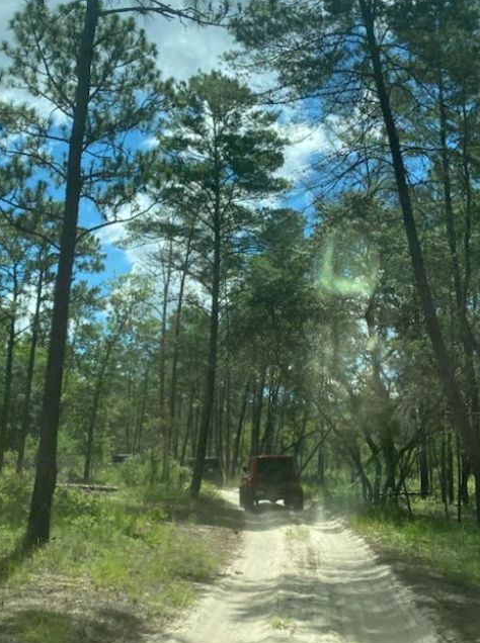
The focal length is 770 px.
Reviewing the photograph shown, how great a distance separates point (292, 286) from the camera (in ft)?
85.9

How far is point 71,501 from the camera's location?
719 inches

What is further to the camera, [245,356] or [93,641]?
[245,356]

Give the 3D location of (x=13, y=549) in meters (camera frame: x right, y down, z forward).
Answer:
(-3.14, 3.15, 11.10)

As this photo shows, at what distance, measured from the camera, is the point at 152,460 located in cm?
3452

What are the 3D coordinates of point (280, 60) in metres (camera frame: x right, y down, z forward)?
(0.82, -5.36, 15.40)

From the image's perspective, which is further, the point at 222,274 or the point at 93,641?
the point at 222,274

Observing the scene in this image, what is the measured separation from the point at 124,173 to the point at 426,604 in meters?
8.23

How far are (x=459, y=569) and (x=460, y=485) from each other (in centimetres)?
1551

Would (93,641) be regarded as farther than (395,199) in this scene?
No

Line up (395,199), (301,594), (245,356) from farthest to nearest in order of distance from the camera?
1. (245,356)
2. (395,199)
3. (301,594)

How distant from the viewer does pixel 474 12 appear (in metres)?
14.4

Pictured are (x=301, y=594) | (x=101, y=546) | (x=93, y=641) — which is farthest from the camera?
(x=101, y=546)

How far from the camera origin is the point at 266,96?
1560 cm

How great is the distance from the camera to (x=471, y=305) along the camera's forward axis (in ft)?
74.0

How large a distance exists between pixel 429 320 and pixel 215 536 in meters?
6.61

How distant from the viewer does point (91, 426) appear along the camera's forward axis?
4712 centimetres

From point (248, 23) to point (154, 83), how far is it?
211 cm

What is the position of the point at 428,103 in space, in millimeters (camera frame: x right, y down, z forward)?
(4139, -4776, 16500)

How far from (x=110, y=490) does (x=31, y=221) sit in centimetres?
1705

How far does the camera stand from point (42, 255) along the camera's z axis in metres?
23.5

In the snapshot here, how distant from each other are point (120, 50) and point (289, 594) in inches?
365

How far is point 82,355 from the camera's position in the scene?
50.9 metres
